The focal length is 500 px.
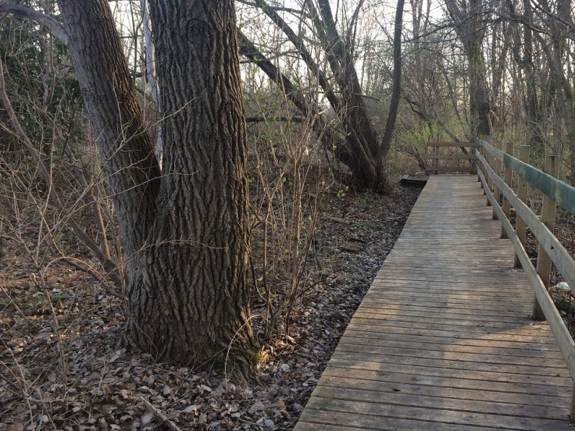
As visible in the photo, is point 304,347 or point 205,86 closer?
point 205,86

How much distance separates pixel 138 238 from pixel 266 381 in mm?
1504

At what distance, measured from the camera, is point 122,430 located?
10.2 feet

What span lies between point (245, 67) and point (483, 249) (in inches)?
159

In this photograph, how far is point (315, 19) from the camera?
7064 mm

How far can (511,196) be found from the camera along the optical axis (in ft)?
18.6

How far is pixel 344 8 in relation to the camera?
7.89m

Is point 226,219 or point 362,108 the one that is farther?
point 362,108

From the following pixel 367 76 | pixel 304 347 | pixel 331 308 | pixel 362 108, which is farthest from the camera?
pixel 367 76

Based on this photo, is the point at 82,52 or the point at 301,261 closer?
the point at 82,52

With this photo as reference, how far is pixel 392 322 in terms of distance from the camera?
173 inches

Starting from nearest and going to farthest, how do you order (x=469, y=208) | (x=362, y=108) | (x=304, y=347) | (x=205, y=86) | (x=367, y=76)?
(x=205, y=86) → (x=304, y=347) → (x=469, y=208) → (x=362, y=108) → (x=367, y=76)

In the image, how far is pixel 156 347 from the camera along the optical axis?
12.6ft

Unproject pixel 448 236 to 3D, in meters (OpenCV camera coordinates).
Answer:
(2.52, 0.32, 7.61)

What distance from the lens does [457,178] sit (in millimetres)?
15025

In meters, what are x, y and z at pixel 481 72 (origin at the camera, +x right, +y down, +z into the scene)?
(5.90, -4.36, 14.77)

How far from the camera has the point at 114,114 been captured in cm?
400

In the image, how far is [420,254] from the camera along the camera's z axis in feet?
21.8

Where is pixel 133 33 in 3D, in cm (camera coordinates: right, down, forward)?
(-233, -276, 777)

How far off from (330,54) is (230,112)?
2485 millimetres

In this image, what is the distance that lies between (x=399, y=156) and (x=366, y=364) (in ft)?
53.1

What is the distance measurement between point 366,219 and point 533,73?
566 centimetres

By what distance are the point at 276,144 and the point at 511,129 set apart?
41.1 feet
